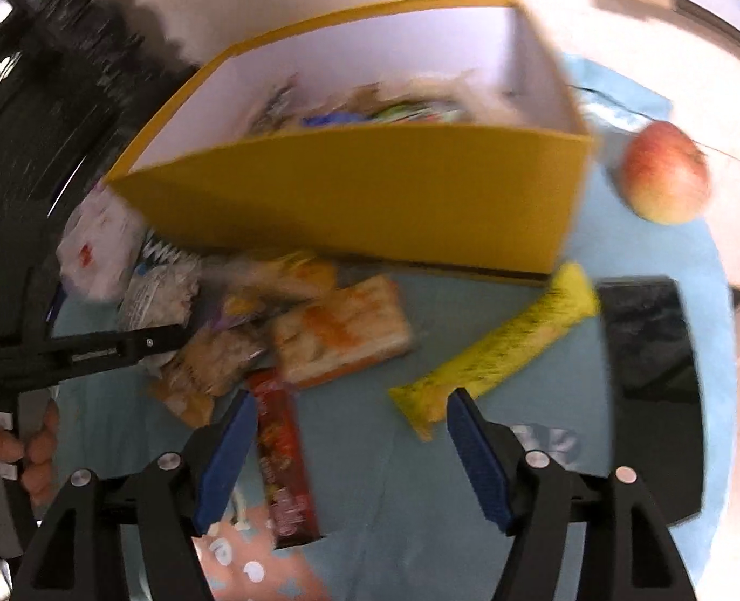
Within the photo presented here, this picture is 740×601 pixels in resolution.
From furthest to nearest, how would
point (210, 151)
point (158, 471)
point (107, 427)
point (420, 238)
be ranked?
point (107, 427) > point (420, 238) > point (210, 151) > point (158, 471)

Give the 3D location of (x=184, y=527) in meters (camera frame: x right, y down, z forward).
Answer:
(-0.038, 0.047, 0.048)

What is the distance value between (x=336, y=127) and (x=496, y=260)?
0.380 feet

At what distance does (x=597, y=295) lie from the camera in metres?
0.178

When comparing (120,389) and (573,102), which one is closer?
(573,102)

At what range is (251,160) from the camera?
148 millimetres

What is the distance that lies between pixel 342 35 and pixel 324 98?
0.091 metres

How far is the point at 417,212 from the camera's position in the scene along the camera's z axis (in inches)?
6.28

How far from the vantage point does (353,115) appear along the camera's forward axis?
8.71 inches

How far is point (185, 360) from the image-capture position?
0.205 m

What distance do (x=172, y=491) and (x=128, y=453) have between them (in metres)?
0.258

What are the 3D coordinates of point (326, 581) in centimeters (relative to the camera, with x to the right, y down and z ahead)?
(-2.4, 17.2, 14.7)

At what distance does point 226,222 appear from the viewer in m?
0.215

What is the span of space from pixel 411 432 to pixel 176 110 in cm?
34.5

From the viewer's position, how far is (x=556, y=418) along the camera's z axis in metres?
0.159

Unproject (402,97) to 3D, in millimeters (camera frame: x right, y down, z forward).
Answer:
(31, -183, 259)

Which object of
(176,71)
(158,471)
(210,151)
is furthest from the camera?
(176,71)

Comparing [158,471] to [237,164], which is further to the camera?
[237,164]

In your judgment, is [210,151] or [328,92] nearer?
[210,151]

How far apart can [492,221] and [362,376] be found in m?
0.119

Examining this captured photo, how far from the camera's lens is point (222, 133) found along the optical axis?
31.0cm

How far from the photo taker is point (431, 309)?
8.21 inches

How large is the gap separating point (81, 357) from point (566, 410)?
0.264 meters
